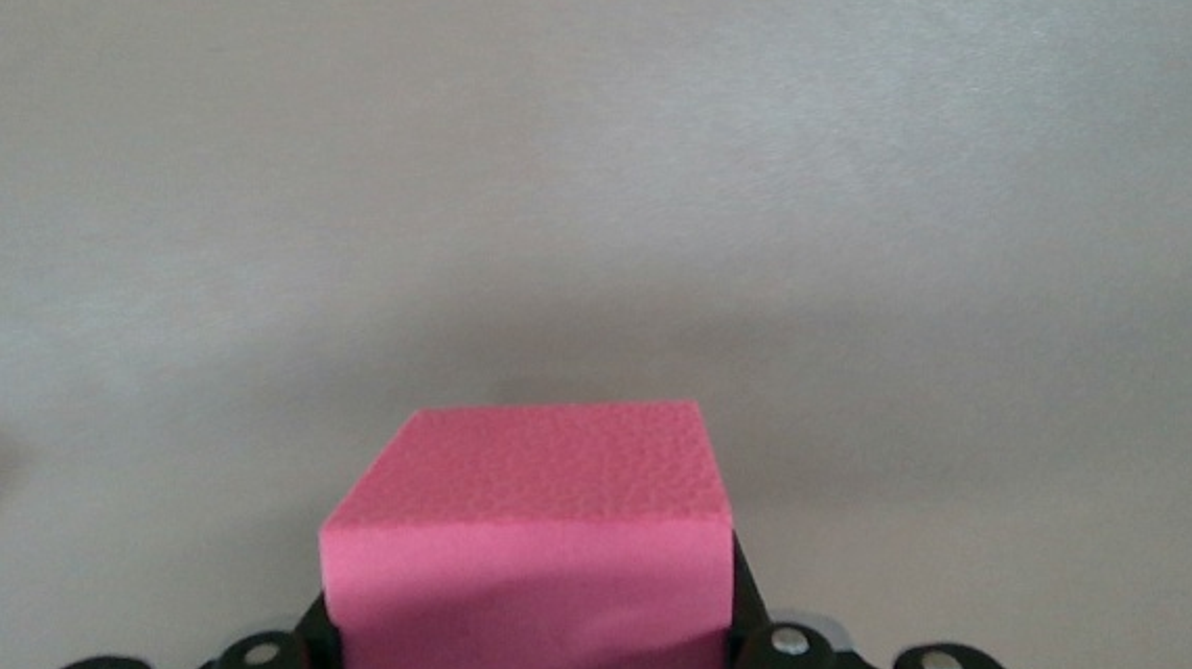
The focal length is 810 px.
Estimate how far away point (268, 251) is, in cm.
26.1
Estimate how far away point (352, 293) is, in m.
0.259
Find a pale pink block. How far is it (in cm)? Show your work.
Pixel: (525, 559)
Edge pixels: (325, 582), (730, 582)
Span in the image = 730 - 325 = 405 px
True span ≈ 5.9 cm
Depth = focal length * true span / span in the image = 810 * 5.9 / 405 = 11.8 cm
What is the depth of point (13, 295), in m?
0.271
